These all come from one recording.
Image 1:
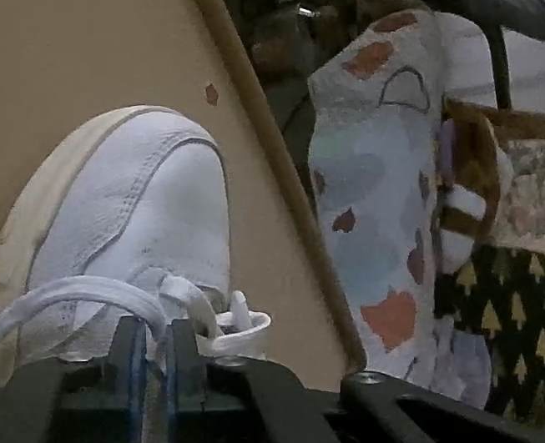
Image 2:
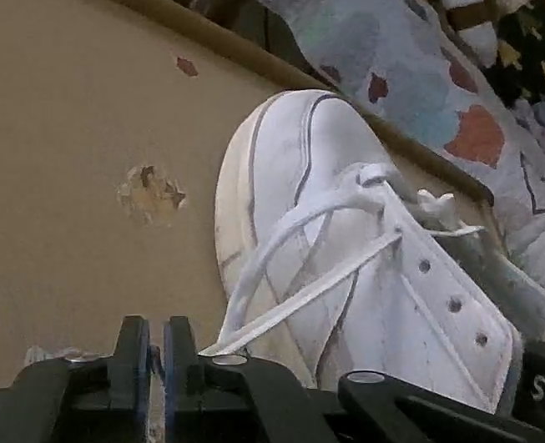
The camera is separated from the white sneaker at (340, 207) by 20.8 cm.
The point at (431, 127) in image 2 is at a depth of 92.5 cm.
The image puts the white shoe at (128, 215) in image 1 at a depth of 18.5 cm.
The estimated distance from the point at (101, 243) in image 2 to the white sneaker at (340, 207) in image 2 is 8.3 cm.
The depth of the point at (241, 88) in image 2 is 34.0 cm.
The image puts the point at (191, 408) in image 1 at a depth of 9.9 cm.
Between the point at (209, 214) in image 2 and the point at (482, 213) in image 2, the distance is 27.9 cm.
